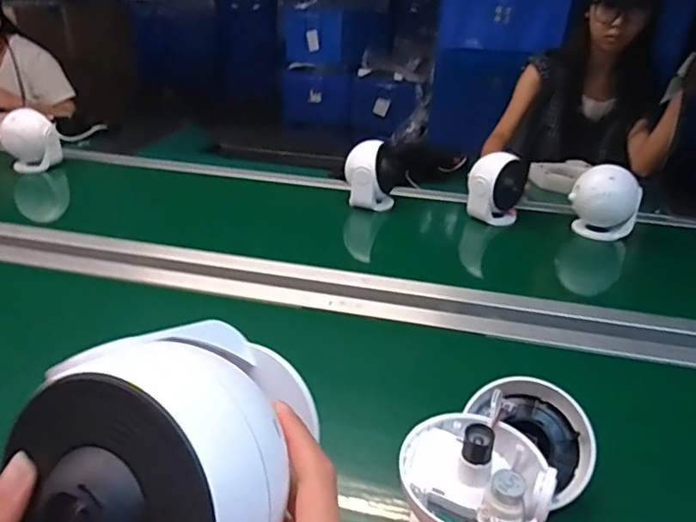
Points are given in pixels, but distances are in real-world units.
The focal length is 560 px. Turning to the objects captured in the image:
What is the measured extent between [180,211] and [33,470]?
1.247m

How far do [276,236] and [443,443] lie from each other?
112.0cm

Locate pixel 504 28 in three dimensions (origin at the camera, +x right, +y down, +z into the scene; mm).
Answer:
(626, -928, 2218)

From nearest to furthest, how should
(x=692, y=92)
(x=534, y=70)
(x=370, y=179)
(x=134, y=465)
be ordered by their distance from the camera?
(x=134, y=465) → (x=370, y=179) → (x=692, y=92) → (x=534, y=70)

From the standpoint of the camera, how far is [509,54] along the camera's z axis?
7.399ft

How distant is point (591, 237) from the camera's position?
3.637 feet

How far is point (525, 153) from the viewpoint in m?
1.550

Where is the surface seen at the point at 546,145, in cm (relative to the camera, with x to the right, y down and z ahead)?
(54.6, -31.9, 153.2)

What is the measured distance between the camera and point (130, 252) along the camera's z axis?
925 mm

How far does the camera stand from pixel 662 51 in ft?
6.896

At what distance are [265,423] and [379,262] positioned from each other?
1.295m

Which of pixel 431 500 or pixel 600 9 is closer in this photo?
pixel 431 500

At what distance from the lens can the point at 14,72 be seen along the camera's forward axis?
5.947ft

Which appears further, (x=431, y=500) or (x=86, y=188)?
(x=86, y=188)

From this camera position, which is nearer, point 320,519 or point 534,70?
point 320,519

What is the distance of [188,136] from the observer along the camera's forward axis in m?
1.558

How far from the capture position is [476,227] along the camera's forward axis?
1.126 metres

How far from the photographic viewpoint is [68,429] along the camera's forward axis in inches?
8.60

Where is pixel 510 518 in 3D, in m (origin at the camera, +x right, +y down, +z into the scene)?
(0.120, 0.191, 0.410)

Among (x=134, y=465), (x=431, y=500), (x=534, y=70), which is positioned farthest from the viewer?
(x=534, y=70)

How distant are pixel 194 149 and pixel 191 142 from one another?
4.6 centimetres

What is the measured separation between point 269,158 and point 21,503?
128.0 centimetres
